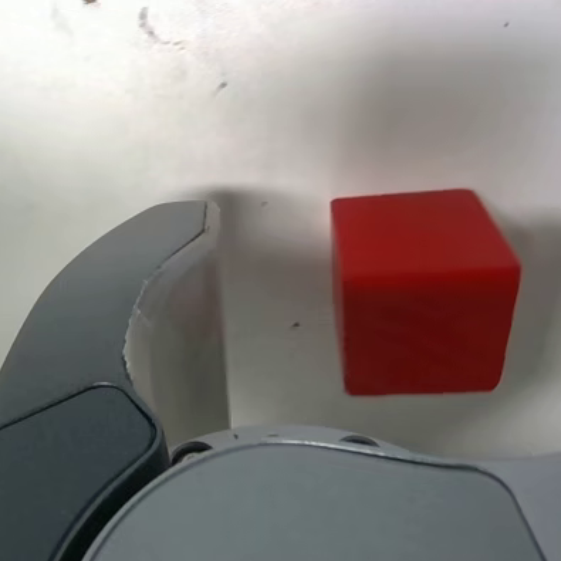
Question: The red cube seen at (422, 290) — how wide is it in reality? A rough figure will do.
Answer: 4 cm

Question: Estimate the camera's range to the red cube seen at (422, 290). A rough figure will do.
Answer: 13 cm

